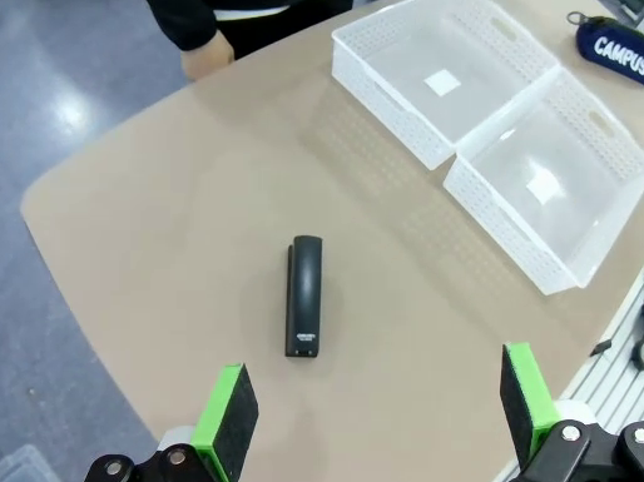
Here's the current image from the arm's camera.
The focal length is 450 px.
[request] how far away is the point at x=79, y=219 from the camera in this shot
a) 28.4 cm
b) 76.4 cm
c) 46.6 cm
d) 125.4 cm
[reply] c
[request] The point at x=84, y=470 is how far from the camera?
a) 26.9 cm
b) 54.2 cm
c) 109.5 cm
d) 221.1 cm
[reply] c
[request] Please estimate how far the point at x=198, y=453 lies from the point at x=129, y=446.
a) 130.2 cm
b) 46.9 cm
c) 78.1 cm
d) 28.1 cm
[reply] a
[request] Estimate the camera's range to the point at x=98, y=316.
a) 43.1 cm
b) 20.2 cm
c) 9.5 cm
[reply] a
